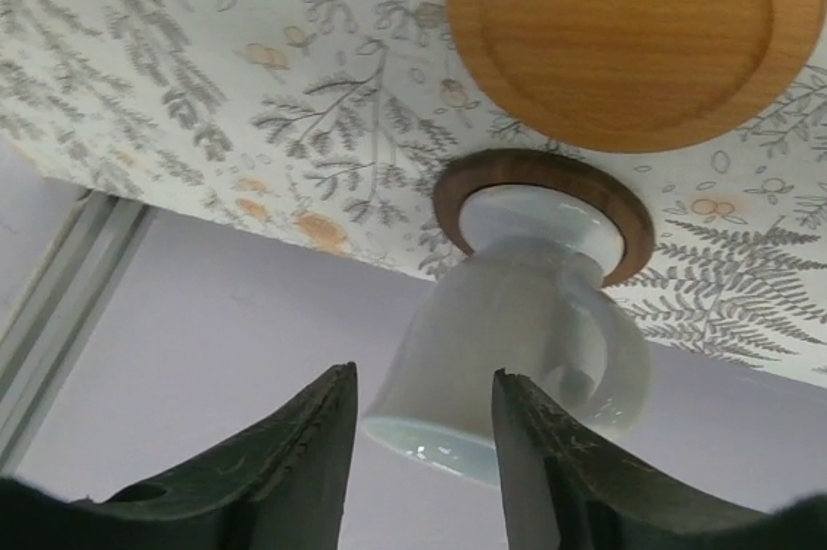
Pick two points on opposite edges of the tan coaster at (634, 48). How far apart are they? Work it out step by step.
Actual span ≈ 8.7 cm
Edge pixels: (460, 52), (810, 52)
Span in the image = 810 - 460 = 350 px
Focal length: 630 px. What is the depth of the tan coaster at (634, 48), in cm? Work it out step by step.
Distance from the camera = focal length * actual span / span in the image = 630 * 8.7 / 350 = 15.7 cm
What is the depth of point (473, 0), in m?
0.159
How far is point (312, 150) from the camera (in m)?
0.260
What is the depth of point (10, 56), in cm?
26.6
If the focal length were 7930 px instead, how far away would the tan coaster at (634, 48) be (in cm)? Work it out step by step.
Distance from the camera = focal length * actual span / span in the image = 7930 * 8.7 / 350 = 197.1 cm
